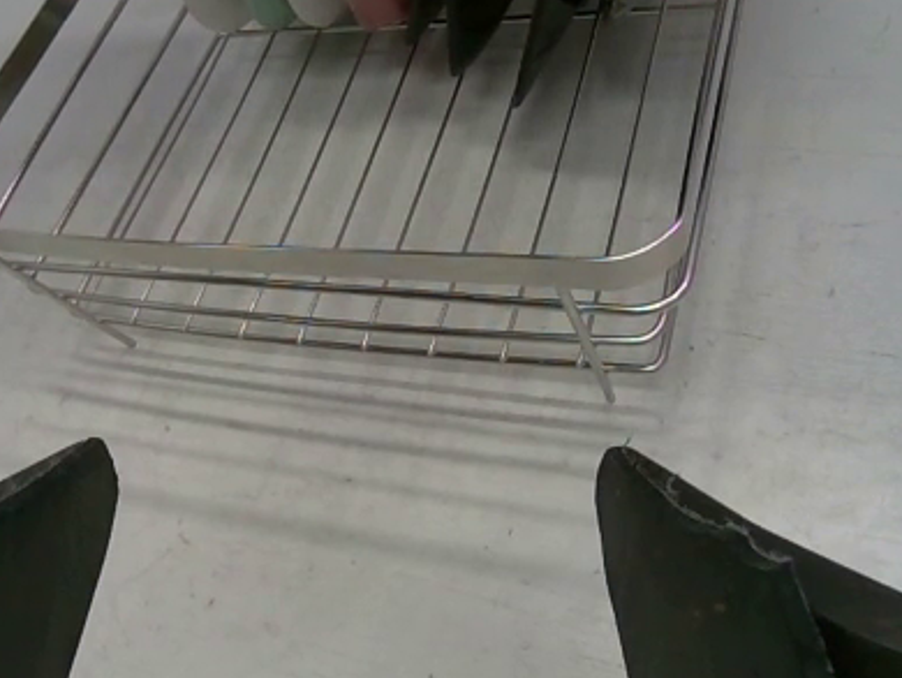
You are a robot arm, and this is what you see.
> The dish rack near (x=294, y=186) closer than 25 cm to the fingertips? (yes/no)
no
